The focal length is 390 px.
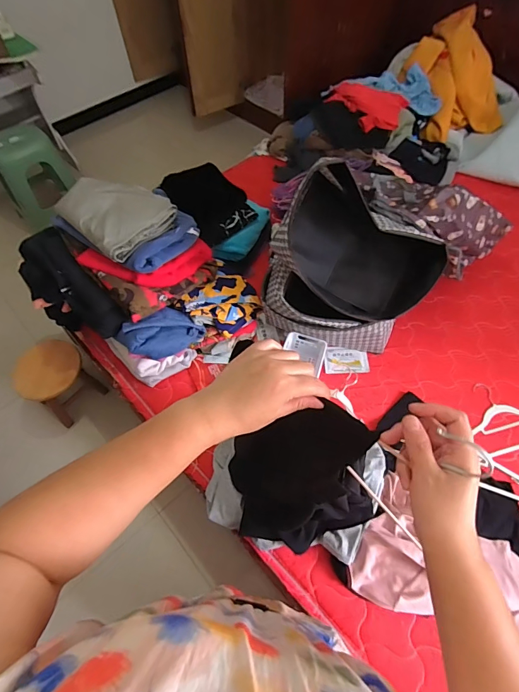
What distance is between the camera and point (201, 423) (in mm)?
381

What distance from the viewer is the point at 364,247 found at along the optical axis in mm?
1130

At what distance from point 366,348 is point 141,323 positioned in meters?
0.679

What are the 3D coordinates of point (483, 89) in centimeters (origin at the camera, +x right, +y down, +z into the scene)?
(91.5, -104.9, 159.0)

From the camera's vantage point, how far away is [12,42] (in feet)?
5.602

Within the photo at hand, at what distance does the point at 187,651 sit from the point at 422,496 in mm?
223

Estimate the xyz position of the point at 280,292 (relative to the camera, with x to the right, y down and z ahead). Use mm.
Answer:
(59, -149, 1088)

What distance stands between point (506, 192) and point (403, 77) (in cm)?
68.1

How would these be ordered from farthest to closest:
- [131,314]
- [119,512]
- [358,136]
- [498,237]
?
1. [358,136]
2. [498,237]
3. [131,314]
4. [119,512]

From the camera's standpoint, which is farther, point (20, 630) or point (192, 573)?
point (192, 573)

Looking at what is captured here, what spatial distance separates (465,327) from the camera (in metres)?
1.262

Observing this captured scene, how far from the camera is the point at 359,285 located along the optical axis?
1.151m

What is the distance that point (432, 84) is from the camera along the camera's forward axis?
1666mm

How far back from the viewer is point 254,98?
2.418 metres

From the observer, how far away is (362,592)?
2.886 feet

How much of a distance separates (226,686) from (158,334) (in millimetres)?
965

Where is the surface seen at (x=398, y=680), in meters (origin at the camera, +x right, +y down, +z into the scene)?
(0.284, 0.685, 0.796)

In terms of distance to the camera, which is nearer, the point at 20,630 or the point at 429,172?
the point at 20,630

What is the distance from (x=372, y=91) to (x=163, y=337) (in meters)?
1.274

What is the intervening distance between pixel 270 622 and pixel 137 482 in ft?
0.611

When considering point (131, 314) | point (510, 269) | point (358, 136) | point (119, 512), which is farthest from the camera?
point (358, 136)

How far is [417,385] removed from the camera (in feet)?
3.819

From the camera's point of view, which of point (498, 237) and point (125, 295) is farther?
point (498, 237)
